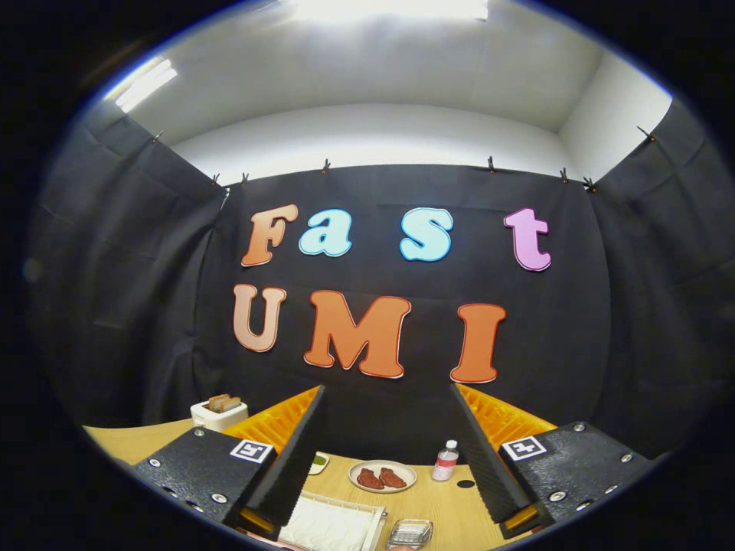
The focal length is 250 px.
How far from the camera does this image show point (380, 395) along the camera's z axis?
0.703m

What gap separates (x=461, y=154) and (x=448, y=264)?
0.982 metres

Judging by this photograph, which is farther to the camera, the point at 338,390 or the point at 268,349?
the point at 268,349

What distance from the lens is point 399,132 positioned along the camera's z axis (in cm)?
137.8

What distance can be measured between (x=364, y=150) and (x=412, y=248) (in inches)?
36.57

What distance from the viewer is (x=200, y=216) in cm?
101.4

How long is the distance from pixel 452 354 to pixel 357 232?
57.9 cm

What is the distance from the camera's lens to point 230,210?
1.121m

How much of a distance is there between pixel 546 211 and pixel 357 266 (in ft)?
2.516

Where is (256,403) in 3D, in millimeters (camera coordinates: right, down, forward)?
(-460, 578, 807)

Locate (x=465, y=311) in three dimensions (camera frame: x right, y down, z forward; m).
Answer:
(0.301, 0.127, 0.721)

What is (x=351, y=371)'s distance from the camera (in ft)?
2.461

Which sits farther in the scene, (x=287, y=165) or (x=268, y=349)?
(x=287, y=165)

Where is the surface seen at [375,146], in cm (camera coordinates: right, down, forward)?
(3.3, -90.4, 134.2)

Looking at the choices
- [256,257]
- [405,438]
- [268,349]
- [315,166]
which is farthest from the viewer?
[315,166]

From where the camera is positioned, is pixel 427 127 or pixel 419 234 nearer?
pixel 419 234

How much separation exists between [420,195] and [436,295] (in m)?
0.442

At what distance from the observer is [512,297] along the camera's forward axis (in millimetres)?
700

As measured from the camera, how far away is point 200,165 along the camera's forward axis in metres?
1.574

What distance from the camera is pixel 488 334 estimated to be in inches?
26.85

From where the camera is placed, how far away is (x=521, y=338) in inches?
25.74

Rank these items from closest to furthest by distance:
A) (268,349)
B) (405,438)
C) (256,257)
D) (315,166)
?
(405,438) → (268,349) → (256,257) → (315,166)

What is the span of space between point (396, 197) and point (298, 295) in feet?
1.841
